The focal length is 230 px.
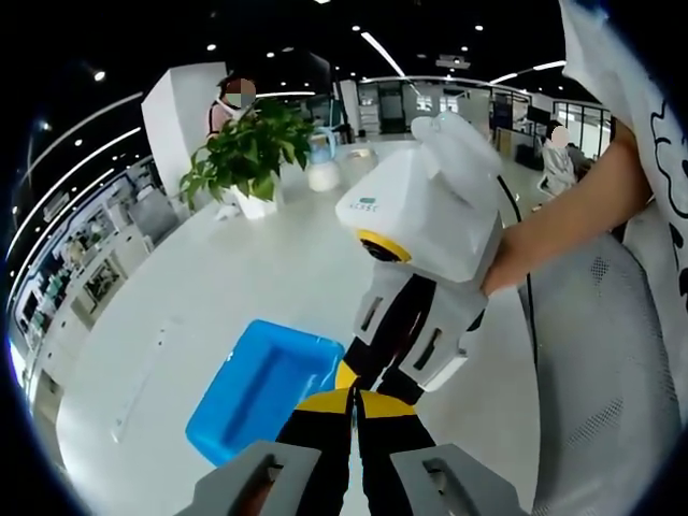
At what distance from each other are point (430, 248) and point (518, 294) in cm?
29.8

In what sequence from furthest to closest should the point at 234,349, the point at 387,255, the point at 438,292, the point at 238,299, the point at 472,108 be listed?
the point at 472,108 > the point at 238,299 > the point at 234,349 > the point at 438,292 > the point at 387,255

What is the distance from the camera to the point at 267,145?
45.9 centimetres

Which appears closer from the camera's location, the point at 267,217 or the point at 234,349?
the point at 234,349

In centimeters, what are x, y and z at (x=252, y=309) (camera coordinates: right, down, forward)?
(-17.4, 5.2, 34.8)

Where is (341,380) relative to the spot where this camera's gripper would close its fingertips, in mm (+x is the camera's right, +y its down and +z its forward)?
(-16, 22, 51)

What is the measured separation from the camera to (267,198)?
53.0 centimetres

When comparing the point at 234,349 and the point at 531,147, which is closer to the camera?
the point at 234,349

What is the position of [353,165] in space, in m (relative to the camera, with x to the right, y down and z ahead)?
(-0.009, -0.278, 0.513)

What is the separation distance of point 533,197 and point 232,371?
3.391m

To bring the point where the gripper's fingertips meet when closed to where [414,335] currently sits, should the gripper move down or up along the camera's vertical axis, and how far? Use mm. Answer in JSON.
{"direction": "up", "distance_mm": 21}

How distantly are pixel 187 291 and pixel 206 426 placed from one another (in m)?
0.354

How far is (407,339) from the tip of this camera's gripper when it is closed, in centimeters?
4.6

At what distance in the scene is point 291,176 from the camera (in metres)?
0.928

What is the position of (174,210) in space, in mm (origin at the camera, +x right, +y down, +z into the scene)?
(-1926, -715, 1760)

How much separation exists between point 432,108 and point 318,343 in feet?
20.385

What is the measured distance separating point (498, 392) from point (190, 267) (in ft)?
2.266

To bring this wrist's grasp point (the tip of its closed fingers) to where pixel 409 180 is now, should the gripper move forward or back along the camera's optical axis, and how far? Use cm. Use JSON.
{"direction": "back", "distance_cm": 2.8}

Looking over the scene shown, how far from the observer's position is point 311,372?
0.255 m

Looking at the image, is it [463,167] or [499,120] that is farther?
[499,120]

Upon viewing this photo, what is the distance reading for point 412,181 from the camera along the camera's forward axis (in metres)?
0.088

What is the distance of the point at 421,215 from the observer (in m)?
0.086

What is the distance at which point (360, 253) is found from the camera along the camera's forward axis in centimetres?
41.8

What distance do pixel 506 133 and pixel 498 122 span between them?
1.209 ft

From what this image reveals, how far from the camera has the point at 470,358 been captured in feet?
0.771

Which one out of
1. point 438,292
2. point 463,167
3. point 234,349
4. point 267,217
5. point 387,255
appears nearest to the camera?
point 463,167

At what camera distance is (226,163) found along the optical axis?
0.446 meters
